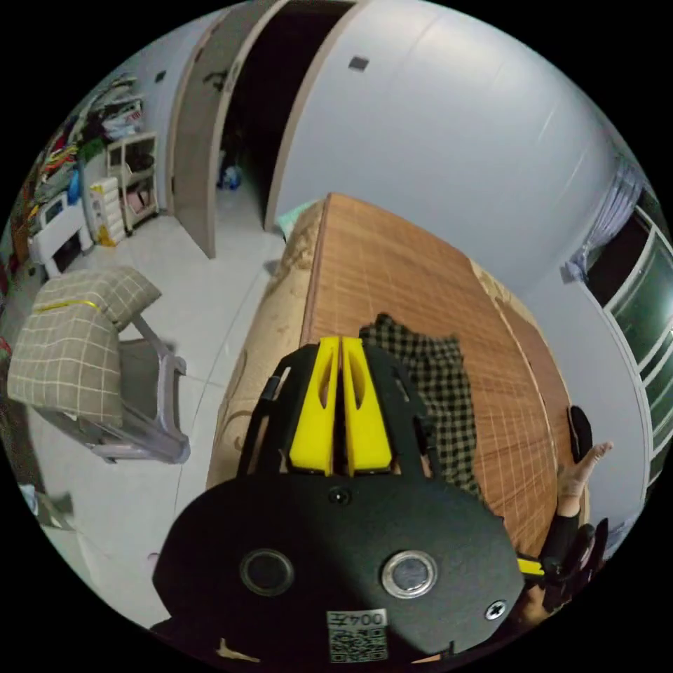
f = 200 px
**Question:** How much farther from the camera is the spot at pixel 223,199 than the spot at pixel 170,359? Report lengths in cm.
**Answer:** 100.2

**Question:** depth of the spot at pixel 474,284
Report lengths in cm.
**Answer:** 71.3

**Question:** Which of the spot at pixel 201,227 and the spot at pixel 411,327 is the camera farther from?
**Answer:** spot at pixel 201,227

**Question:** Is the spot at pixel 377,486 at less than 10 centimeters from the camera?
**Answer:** yes

